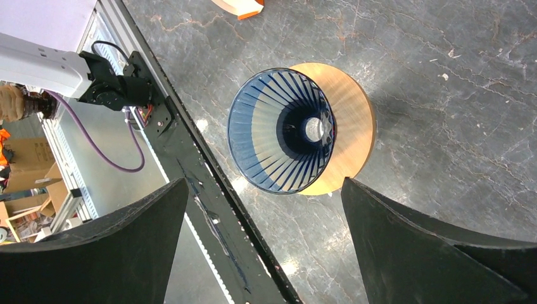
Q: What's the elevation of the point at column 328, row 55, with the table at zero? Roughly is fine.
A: 0.00 m
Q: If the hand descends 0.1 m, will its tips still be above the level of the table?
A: yep
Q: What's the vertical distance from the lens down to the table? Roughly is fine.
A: 0.37 m
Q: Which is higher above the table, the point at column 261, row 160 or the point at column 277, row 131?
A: the point at column 261, row 160
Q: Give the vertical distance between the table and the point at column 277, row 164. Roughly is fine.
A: 0.16 m
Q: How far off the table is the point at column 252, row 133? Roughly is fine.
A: 0.17 m
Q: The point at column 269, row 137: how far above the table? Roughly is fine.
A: 0.15 m
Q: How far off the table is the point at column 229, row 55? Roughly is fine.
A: 0.00 m
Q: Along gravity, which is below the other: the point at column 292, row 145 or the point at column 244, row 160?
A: the point at column 292, row 145
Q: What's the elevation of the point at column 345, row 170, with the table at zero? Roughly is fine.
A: 0.15 m
